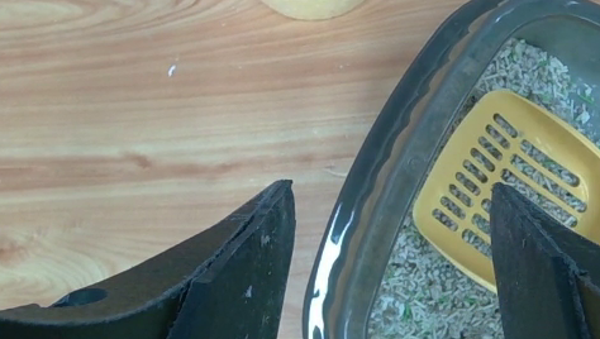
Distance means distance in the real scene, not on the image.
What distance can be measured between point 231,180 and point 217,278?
11.21 inches

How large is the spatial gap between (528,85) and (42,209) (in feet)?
1.06

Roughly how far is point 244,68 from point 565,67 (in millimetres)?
212

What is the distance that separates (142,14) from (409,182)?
0.813 ft

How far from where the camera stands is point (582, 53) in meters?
0.30

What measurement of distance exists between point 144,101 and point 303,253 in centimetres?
14.7

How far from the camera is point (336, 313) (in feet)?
0.79

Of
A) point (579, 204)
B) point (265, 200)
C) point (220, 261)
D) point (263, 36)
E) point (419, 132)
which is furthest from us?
point (263, 36)

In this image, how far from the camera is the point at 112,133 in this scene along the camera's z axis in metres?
0.39

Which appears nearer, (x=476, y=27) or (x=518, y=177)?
(x=476, y=27)

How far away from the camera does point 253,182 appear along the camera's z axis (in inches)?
14.45

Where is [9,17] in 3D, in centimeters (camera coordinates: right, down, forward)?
(-19.9, -10.7, 41.0)

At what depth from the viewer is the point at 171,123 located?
0.38 metres

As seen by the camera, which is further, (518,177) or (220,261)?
(518,177)

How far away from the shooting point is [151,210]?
377 mm

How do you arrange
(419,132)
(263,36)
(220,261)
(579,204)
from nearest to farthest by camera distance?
(220,261)
(419,132)
(579,204)
(263,36)

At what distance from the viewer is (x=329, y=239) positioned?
0.26m

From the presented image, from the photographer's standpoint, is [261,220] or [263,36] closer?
[261,220]

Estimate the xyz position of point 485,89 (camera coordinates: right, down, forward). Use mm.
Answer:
(116, -50, 327)

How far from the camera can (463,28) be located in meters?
0.25

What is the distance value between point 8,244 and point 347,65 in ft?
0.81

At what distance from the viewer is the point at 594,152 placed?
29.2 centimetres

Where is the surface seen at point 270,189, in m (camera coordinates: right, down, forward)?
(-0.007, 0.005, 0.139)
